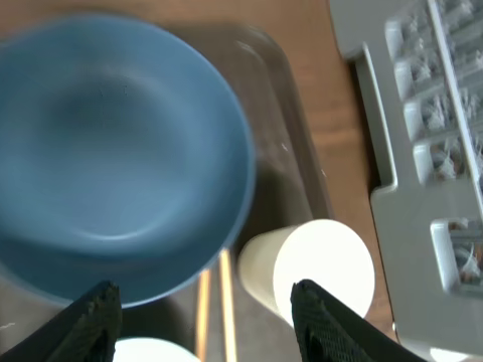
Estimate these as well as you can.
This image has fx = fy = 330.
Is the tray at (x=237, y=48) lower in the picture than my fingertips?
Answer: No.
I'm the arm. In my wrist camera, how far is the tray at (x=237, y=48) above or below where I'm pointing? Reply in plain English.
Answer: Estimate: 4.8 centimeters up.
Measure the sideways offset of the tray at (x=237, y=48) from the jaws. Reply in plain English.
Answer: 3.4 centimeters right, approximately.
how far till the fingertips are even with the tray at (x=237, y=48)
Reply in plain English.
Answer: 27.4 centimeters.
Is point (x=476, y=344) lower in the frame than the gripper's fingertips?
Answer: Yes.
